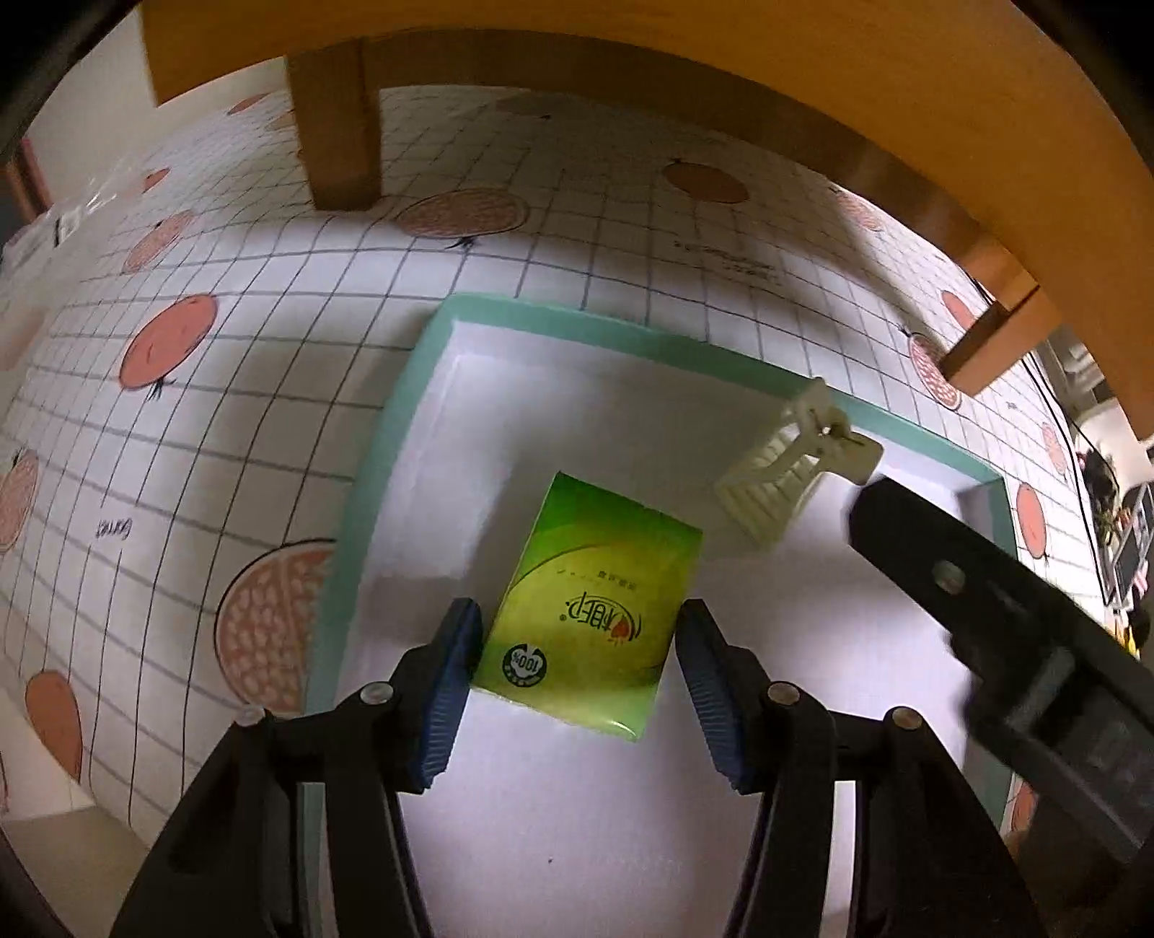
estimated width of the green tissue pack (inches)	1.7
the teal-rimmed drawer camera distance (inches)	4.4
straight-line distance the teal-rimmed drawer at (376, 462) to the green tissue pack at (588, 607) (inches)	2.7
the green tissue pack distance from lens (inches)	4.3
